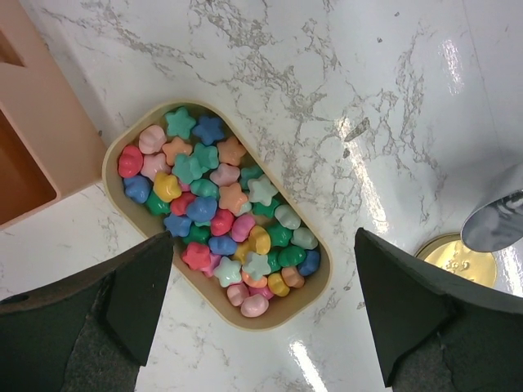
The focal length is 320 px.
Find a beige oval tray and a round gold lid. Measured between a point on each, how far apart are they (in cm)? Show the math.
Beige oval tray: pixel (286, 308), depth: about 27.3 cm
Round gold lid: pixel (445, 252), depth: about 29.3 cm
Offset across the image: about 15.4 cm
Depth offset = 29.3 - 27.3 = 2.0 cm
Total distance = sqrt(offset across the image^2 + depth offset^2) = sqrt(15.4^2 + 2.0^2) = 15.5 cm
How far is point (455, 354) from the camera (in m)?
0.070
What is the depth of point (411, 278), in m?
0.090
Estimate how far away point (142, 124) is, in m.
0.225
